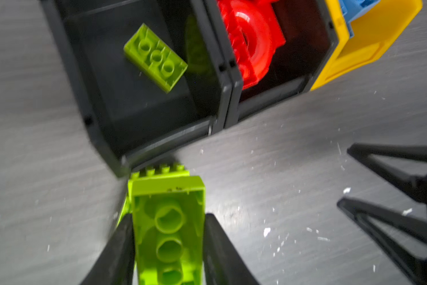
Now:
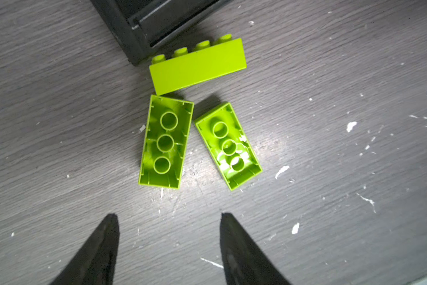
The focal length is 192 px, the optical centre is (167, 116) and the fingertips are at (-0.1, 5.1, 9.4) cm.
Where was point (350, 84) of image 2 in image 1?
[265, 201]
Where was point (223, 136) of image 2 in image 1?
[170, 232]
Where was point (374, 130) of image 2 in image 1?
[283, 236]
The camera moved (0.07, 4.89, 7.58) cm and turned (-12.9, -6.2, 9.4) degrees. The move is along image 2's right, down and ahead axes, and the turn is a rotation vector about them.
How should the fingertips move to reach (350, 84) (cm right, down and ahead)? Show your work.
Match in image 1: (265, 201)
Lens distortion: small
Without the rotation = (265, 201) rotated by (12.9, 6.2, -9.4) degrees = (295, 139)
Shift in x = 295 - 350 = -55 px
Pixels from centre = 295 - 167 = 128 px
Depth = (focal length * move right - pixels from centre * move ahead) / shift = (192 * 0.07 - 128 * 7.58) / (-55) = (13.44 - 970.24) / (-55) = -956.8 / (-55) = 17.4 cm
Right of the camera: about 16.7 cm
Down from the camera: about -2.7 cm
From the fingertips = (right, down, depth) - fingertips = (16.7, -2.7, 17.4) - (-0.1, 5.1, 9.4) = (16.8, -7.8, 8.0) cm
Is that point where the fingertips would close? no
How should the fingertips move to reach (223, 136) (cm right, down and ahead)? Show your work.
Match in image 1: (170, 232)
Lens distortion: small, but non-square pixels can throw off triangulation
Depth by eye: about 15.4 cm
Right of the camera = (x - centre x) * depth / focal length = (223 - 167) * 15.4 / 192 = 4.5 cm
Down from the camera = (y - centre y) * depth / focal length = (136 - 116) * 15.4 / 192 = 1.6 cm
From the fingertips = (right, down, depth) - fingertips = (4.5, 1.6, 15.4) - (-0.1, 5.1, 9.4) = (4.6, -3.5, 6.0) cm
Is that point where the fingertips would close? no
